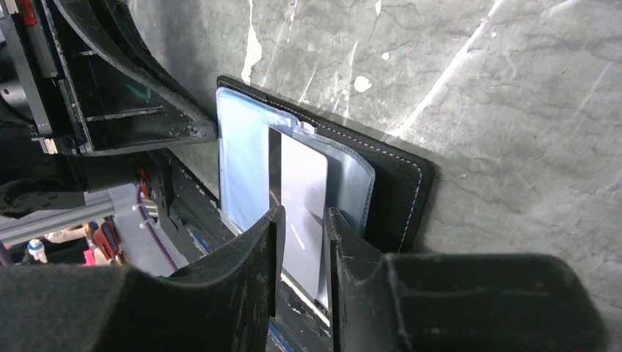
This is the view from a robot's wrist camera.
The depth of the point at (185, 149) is 0.297 meters.
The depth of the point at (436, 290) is 0.032 meters.
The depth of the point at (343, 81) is 0.138 meters.
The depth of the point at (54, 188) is 0.313 meters.
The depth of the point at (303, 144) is 0.153 meters.
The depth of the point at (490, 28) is 0.093 meters.
